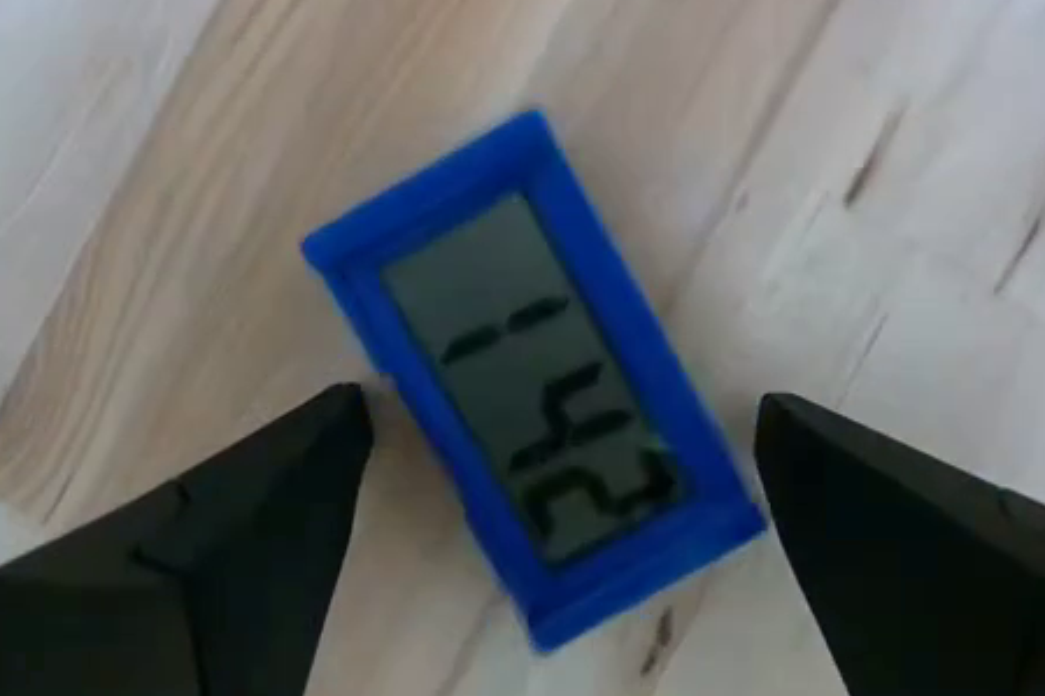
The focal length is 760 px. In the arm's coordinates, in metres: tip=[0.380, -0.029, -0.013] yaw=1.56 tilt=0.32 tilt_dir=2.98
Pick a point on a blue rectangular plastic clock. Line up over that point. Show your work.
Blue rectangular plastic clock: at (534, 371)
Going straight down, the gripper lands at: (563, 420)
Error right in the image ≈ -0.005 m
Error up in the image ≈ 0.009 m
Image right, in the arm's axes = (cos(yaw), sin(yaw)) = (cos(1.56), sin(1.56)) = (0.011, 1.000)
Image up, in the arm's axes = (-sin(yaw), cos(yaw)) = (-1.000, 0.011)
Move = error right × image right + error up × image up = -0.005 × (0.011, 1.000) + 0.009 × (-1.000, 0.011) = (-0.009, -0.005) m
Goal = tip + move = (0.380, -0.029) + (-0.009, -0.005) = (0.371, -0.034) m
Distance to move = √((-0.009)² + (-0.005)²) = 0.010 m
Lined up before the move (within 0.02 m)? 0.010 < 0.02, so yes
